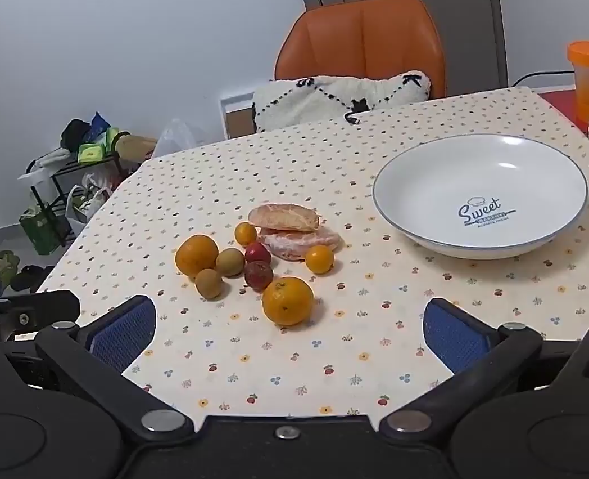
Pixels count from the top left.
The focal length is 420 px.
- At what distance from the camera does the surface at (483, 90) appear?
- Approx. 178.6 centimeters
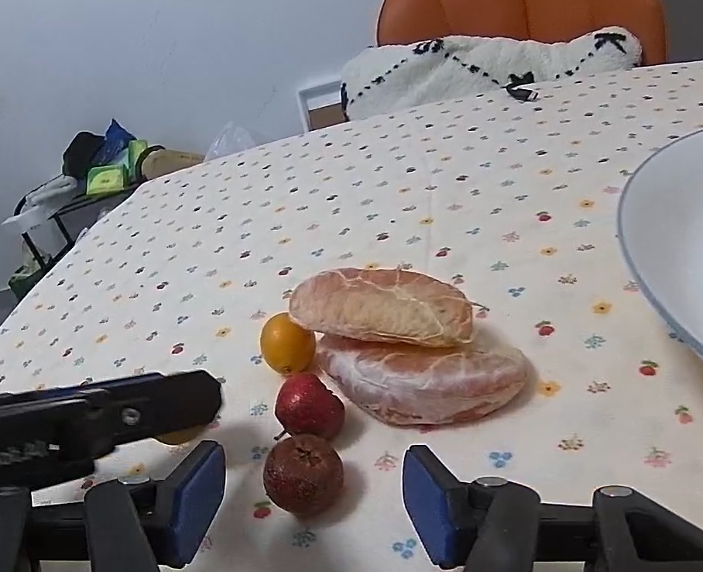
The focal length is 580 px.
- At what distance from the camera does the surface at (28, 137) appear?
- Approx. 193.9 centimeters
